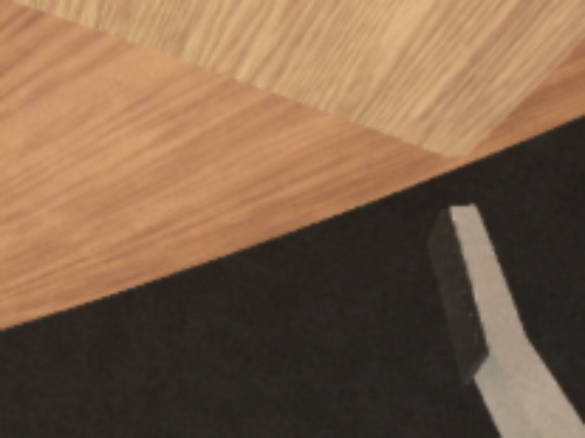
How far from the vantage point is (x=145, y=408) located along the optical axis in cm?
99.3

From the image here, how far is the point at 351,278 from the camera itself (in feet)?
2.88

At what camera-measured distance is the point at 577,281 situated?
2.247 ft

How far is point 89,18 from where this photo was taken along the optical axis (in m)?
0.37
